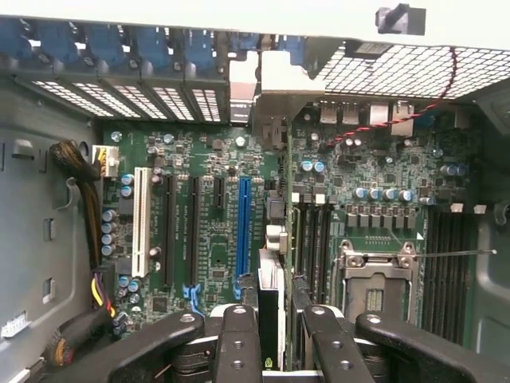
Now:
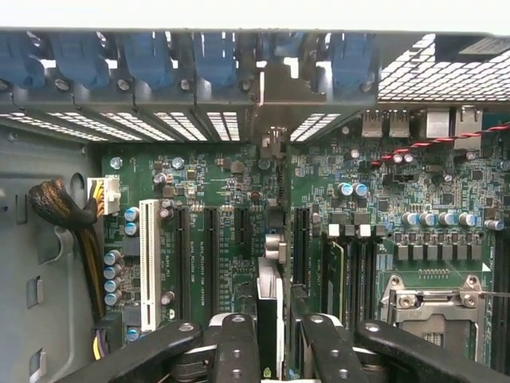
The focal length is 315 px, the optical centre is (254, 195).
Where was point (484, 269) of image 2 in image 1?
[418, 237]
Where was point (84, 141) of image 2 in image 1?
[91, 115]
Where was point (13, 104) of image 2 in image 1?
[52, 74]
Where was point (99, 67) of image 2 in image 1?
[118, 49]
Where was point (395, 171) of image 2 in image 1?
[348, 153]
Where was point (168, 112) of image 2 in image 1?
[164, 88]
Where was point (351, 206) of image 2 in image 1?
[311, 181]
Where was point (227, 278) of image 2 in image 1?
[206, 237]
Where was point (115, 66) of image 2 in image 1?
[128, 50]
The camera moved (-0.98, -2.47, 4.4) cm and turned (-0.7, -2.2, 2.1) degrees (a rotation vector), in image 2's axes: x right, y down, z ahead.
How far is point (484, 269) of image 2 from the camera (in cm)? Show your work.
Match in image 1: (418, 237)
Lens distortion: small
Corrected for the turn = (418, 237) rotated by (0.7, 2.2, -2.1) degrees = (435, 228)
Shift in x = 435 − 484 = -49 px
Pixels from centre = 435 − 254 = 181 px
Depth = (focal length × move right − pixels from centre × move ahead) ÷ shift = (315 × (-0.98) − 181 × 4.4) ÷ (-49) = (-308.7 − 796.4) ÷ (-49) = -1105.1 ÷ (-49) = 22.6 cm
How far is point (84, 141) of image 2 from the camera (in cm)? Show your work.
Match in image 1: (91, 115)
Lens distortion: small
Corrected for the turn = (91, 115) rotated by (0.7, 2.2, -2.1) degrees = (103, 118)
Shift in y = 118 − 141 = -23 px
Pixels from centre = 118 − 195 = -77 px
Depth = (focal length × move down − pixels from centre × move ahead) ÷ shift = (315 × (-2.47) − (-77) × 4.4) ÷ (-23) = (-778.05 − (-338.8)) ÷ (-23) = -439.25 ÷ (-23) = 19.1 cm
